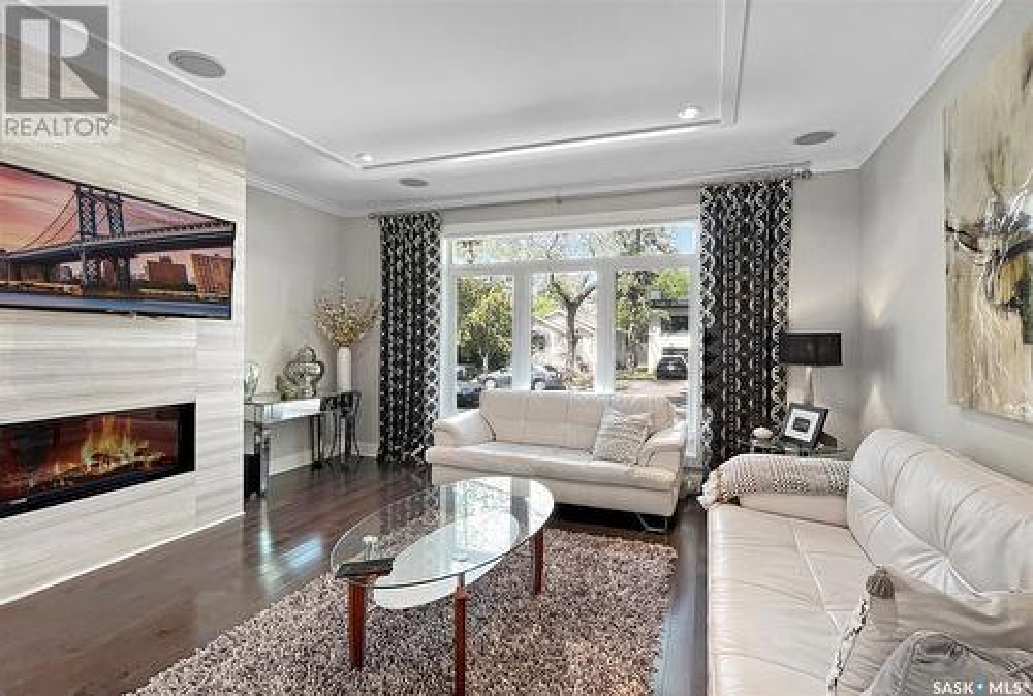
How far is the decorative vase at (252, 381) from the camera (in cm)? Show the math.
Edges: (252, 363), (250, 399)
True span ≈ 30.5 cm
Span in pixels = √((252 − 250)² + (399 − 363)²) = 36 px
Focal length ≈ 540 px
Distance from the camera = focal length × true span / span in pixels = 540 × 30.5 / 36 = 457.5 cm
